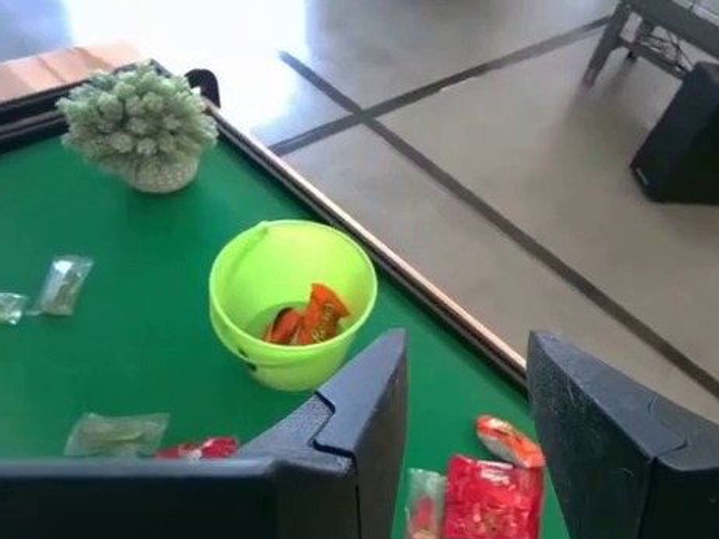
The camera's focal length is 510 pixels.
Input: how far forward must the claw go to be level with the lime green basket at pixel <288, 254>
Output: 39.5 centimeters
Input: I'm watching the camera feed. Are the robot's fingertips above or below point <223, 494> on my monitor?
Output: above
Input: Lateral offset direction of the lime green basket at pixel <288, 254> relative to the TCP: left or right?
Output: left
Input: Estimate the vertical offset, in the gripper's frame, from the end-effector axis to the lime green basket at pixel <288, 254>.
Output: down by 11.0 centimeters
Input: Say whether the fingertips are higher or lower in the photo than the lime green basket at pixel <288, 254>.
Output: lower
